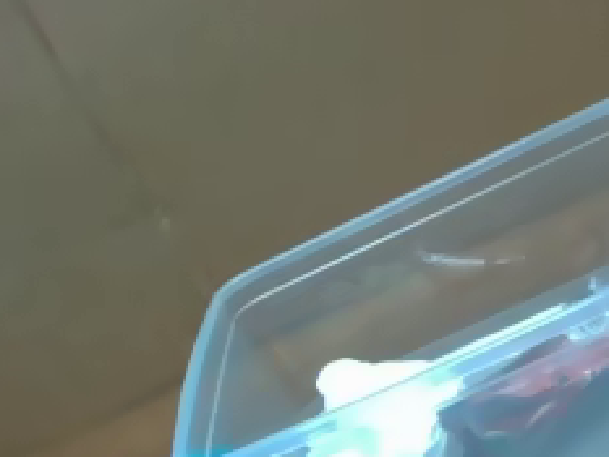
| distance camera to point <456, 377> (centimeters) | 29.5 |
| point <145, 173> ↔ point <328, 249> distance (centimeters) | 19.6 |
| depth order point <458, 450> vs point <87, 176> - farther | point <87, 176> |
